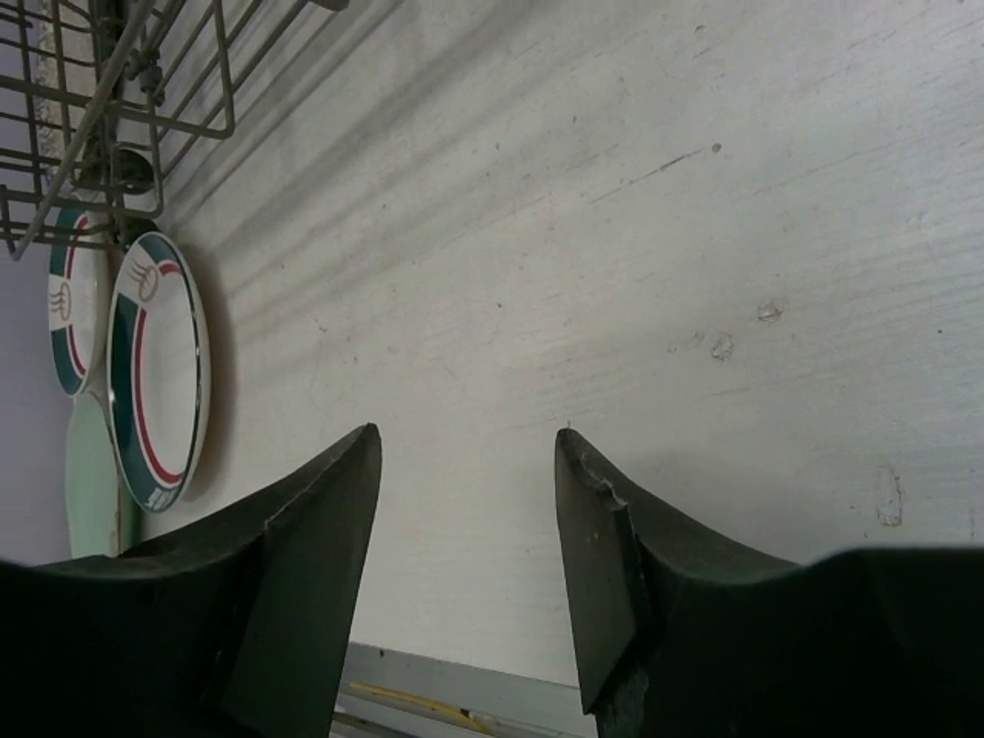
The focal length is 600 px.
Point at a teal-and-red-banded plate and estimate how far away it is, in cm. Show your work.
Position in the image: (159, 334)
Edges: (159, 232), (159, 511)
Size in pixels = 511 − 232 = 279 px
Actual size ≈ 19.6 cm
Depth = focal length × actual size / size in pixels = 600 × 19.6 / 279 = 42.2 cm
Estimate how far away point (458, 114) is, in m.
0.23
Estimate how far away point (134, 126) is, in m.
0.50
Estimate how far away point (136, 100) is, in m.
0.48
